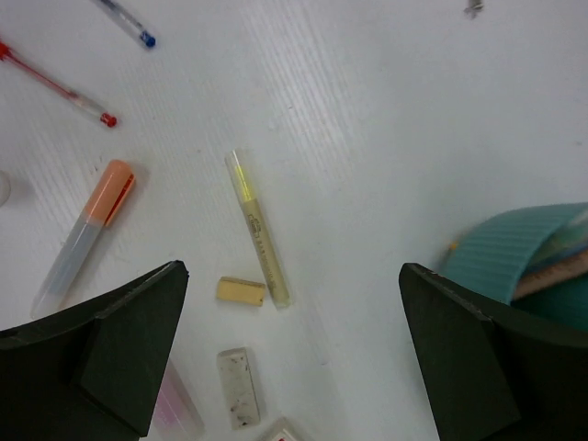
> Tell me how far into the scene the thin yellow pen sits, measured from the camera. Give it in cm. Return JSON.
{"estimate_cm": 26.4}
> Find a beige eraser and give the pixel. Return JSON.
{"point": [241, 291]}
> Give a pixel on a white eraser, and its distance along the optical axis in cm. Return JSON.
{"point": [239, 373], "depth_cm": 25.7}
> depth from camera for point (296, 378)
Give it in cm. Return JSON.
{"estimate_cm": 26.7}
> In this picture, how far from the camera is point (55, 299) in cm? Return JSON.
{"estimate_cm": 25.1}
